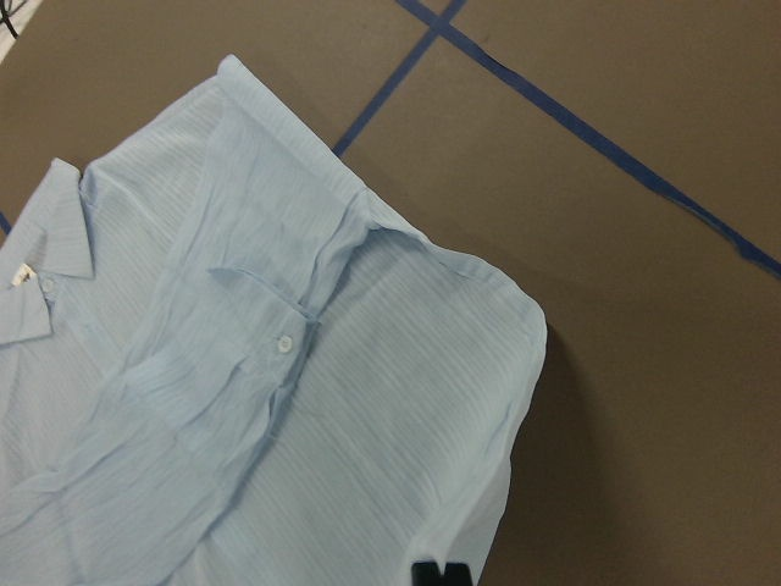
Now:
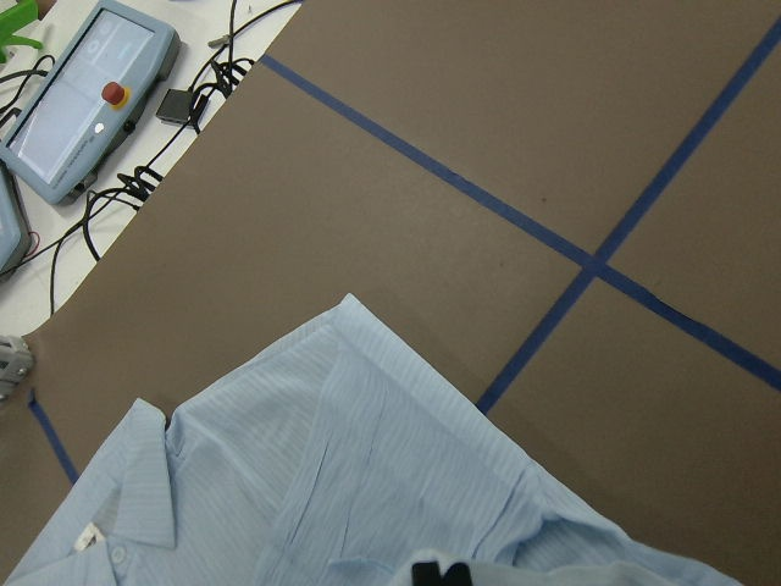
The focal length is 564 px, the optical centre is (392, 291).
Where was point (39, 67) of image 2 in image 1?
out of view
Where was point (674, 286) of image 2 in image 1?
[499, 40]
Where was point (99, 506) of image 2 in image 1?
[30, 249]
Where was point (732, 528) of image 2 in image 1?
[508, 232]
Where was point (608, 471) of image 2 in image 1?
[425, 196]
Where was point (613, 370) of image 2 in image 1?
[441, 115]
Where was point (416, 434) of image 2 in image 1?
[281, 172]
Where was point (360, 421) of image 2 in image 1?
[239, 167]
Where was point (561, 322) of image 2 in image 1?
[406, 76]
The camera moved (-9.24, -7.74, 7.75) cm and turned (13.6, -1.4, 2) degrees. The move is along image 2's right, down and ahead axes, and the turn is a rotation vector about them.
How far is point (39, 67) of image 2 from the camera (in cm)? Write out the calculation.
In image 1: out of view, so can't triangulate
Estimated depth ≈ 93.8 cm
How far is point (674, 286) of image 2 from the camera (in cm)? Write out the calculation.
In image 1: (499, 40)
Lens distortion: small
With the camera's turn undone = (499, 40) rotated by (-13.6, 1.4, -2) degrees = (499, 183)
Disparity in x = 499 − 674 = -175 px
Pixels from centre = 499 − 392 = 107 px
Depth = (focal length × move right − pixels from centre × move ahead) / disparity = (564 × (-9.24) − 107 × 7.75) / (-175) = (-5211.36 − 829.25) / (-175) = -6040.61 / (-175) = 34.5 cm
